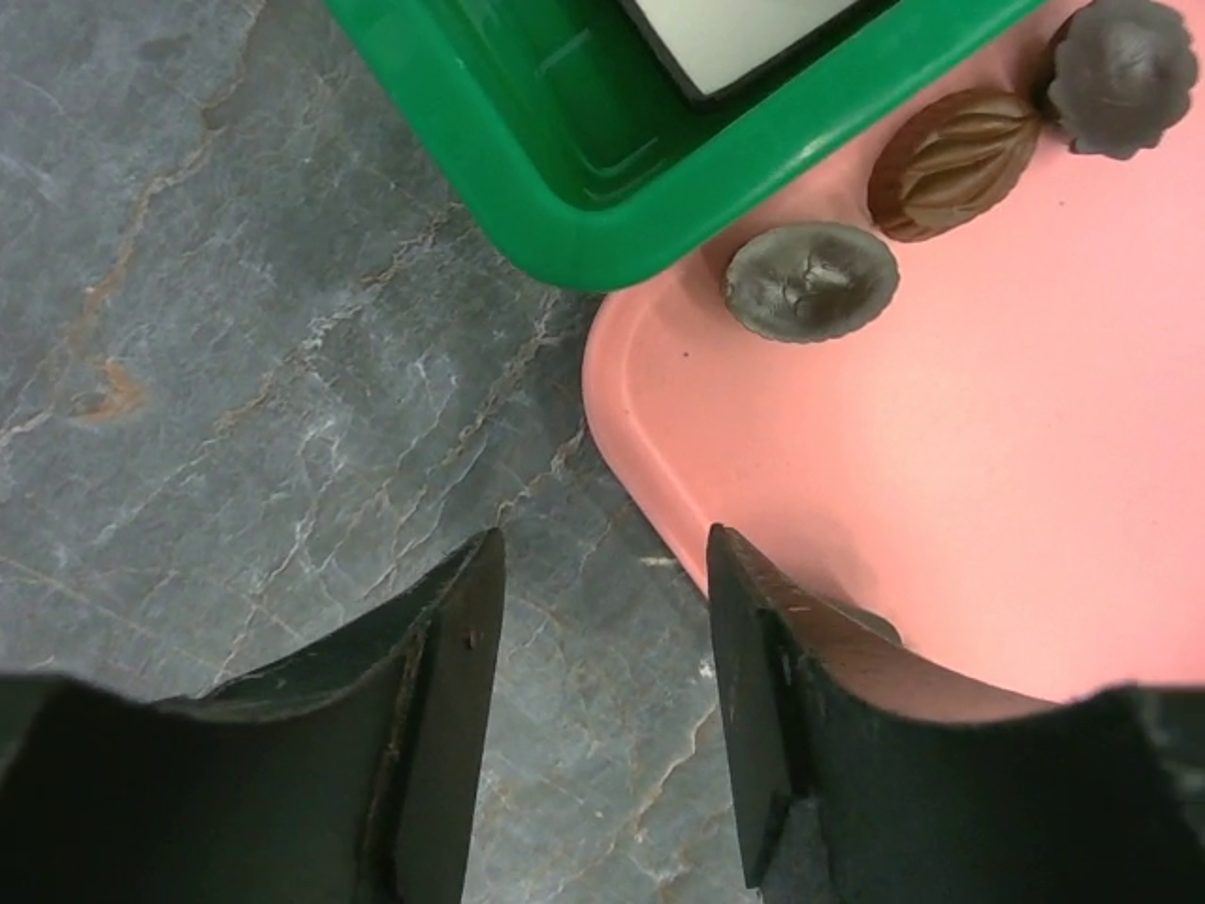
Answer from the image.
the dark chocolate at (961, 155) span across:
0.024 m
the dark chocolate at (961, 155) to the pink tray at (972, 469) straight line:
0.074 m
nearer the camera, the dark chocolate at (961, 155) or the pink tray:
The dark chocolate
